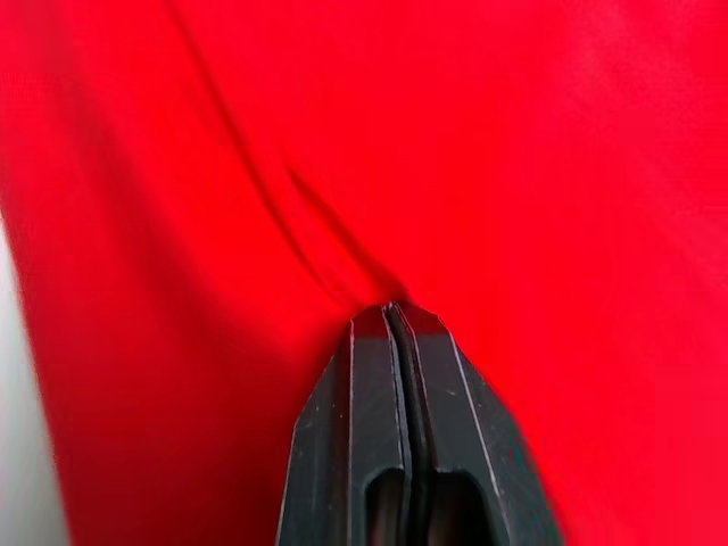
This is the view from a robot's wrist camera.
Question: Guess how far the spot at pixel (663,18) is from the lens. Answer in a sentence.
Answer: I'd say 4.7 inches.

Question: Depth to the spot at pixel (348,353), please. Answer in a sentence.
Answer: That's 2.9 inches.

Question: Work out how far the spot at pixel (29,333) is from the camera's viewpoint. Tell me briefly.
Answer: Around 3.7 inches.

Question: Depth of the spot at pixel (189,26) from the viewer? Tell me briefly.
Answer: Roughly 4.5 inches.

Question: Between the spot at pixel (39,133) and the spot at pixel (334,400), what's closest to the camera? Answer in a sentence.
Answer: Pretty sure it's the spot at pixel (334,400).

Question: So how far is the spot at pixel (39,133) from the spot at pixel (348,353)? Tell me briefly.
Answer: Roughly 3.5 inches.

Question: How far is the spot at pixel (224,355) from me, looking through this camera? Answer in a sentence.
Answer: It's about 3.6 inches away.

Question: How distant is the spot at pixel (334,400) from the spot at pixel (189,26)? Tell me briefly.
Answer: Best guess: 4.1 inches.

